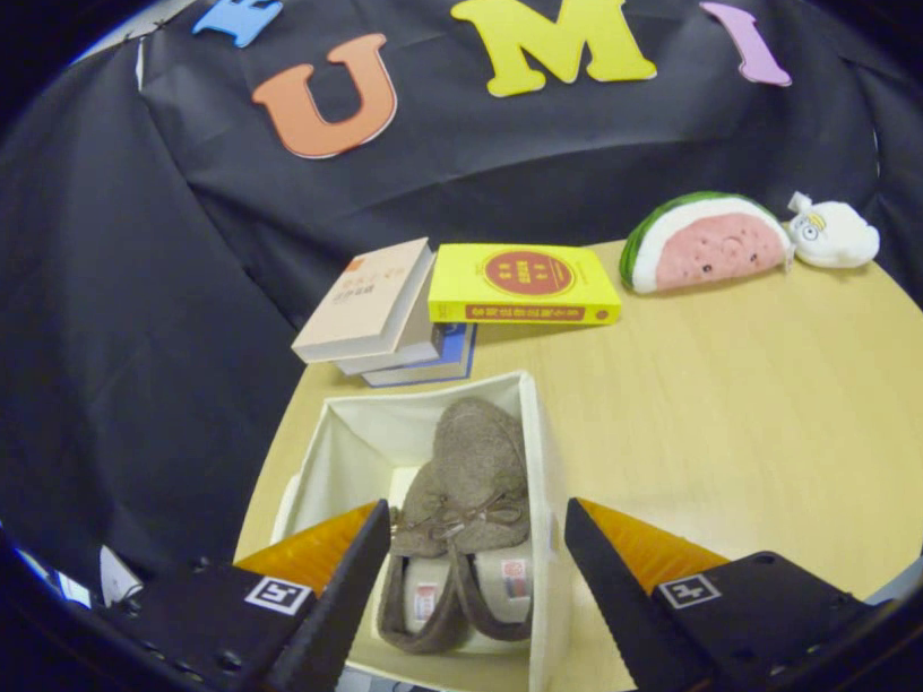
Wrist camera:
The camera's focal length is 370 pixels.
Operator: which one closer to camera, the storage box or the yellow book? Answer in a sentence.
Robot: Out of the storage box and the yellow book, closest to the camera is the storage box.
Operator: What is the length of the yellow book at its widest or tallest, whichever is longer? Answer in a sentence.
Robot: The longest side of the yellow book is approximately 0.260 meters.
